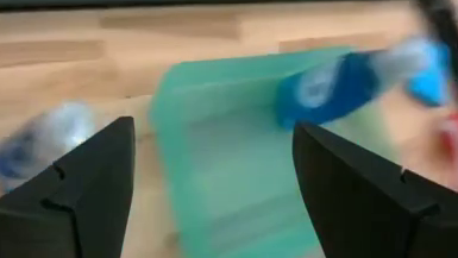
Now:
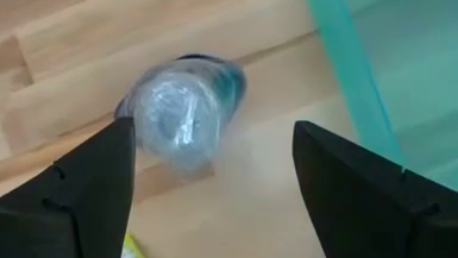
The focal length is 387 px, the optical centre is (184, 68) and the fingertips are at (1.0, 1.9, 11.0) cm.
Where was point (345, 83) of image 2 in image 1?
[172, 176]
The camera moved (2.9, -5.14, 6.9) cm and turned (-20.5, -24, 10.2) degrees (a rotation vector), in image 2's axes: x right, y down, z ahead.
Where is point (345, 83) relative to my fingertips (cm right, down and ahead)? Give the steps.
Match in image 1: (172, 176)
Lens distortion: small
With the camera's turn undone = (172, 176) rotated by (20.5, 24, -10.2) degrees = (349, 22)
Parallax in y = 22 - 83 = -61 px
Pixels from centre = 22 - 68 = -46 px
Depth = (focal length * move down - pixels from centre * move ahead) / parallax = (387 * (-5.14) - (-46) * 6.9) / (-61) = (-1989.18 - (-317.4)) / (-61) = -1671.78 / (-61) = 27.4 cm
Right of the camera = (x - centre x) * depth / focal length = (345 - 184) * 27.4 / 387 = 11.4 cm
Down from the camera = (y - centre y) * depth / focal length = (83 - 68) * 27.4 / 387 = 1.1 cm
Offset = (right, down, depth) - fingertips = (11.4, 1.1, 27.4) - (1.0, 1.9, 11.0) = (10.4, -0.8, 16.4) cm
Is that point where the fingertips would close? no
